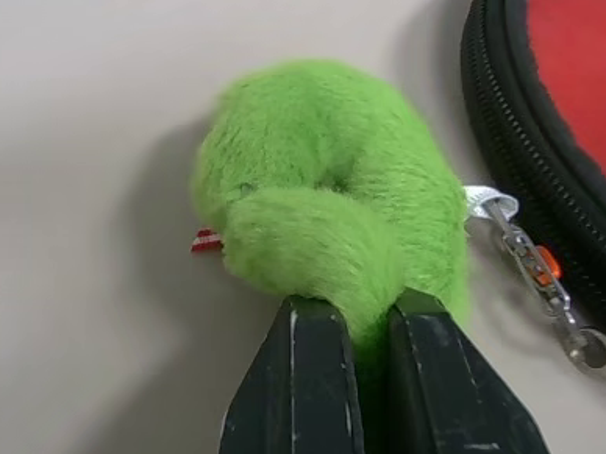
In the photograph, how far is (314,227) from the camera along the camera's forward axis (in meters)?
0.090

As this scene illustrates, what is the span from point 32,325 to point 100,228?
2.3cm

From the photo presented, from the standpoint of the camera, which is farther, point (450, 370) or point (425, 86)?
point (425, 86)

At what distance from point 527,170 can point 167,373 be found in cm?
8.2

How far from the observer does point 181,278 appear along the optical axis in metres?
0.115

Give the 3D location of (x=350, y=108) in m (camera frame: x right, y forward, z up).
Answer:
(0.009, 0.114, 0.022)

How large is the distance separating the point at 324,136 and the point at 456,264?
33 millimetres

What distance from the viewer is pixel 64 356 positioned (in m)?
0.102

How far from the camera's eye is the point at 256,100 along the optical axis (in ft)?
0.366

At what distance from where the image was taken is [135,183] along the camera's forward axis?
0.125 metres

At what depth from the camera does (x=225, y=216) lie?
3.95 inches

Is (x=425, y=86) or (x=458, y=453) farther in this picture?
(x=425, y=86)

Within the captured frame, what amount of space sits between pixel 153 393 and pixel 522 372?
6.9 cm

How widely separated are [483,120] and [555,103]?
0.072 ft

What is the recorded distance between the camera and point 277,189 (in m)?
0.098

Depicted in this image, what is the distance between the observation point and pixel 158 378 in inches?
4.02

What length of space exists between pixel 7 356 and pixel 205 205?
0.042 m

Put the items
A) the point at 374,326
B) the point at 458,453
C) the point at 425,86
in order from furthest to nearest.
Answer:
the point at 425,86 → the point at 374,326 → the point at 458,453

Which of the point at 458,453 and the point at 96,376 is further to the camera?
the point at 96,376

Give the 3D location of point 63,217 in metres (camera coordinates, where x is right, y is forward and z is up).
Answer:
(-0.046, 0.118, 0.002)

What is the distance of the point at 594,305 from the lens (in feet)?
0.397

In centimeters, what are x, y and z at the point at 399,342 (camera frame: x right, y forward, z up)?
(1.2, 7.5, -1.4)

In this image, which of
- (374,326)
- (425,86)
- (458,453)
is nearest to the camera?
(458,453)
